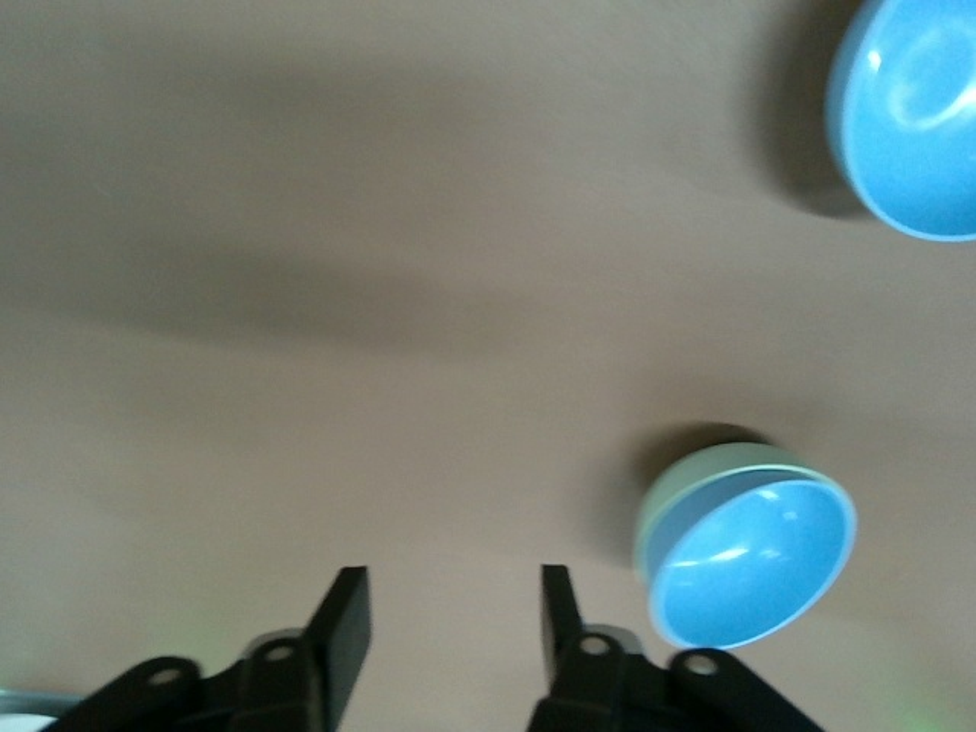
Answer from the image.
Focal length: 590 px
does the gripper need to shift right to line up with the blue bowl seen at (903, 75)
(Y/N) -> Y
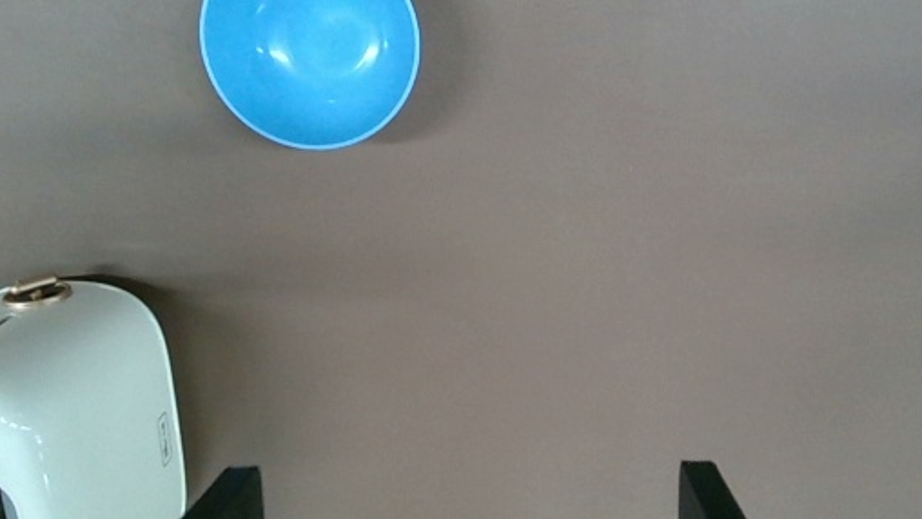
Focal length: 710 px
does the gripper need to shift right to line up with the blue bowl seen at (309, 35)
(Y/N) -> N
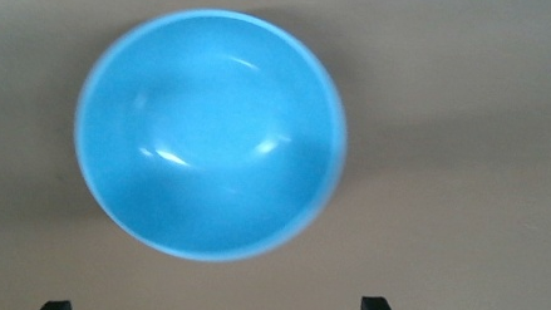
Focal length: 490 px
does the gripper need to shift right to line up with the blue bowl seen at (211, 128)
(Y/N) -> N
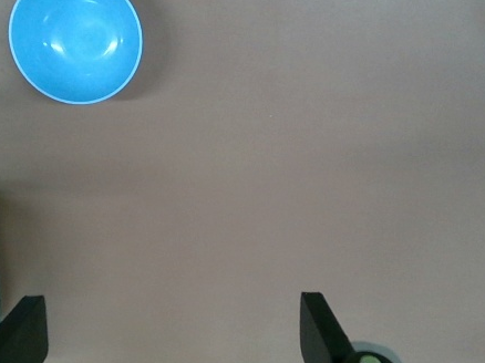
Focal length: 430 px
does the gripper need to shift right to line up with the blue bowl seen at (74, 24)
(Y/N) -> N
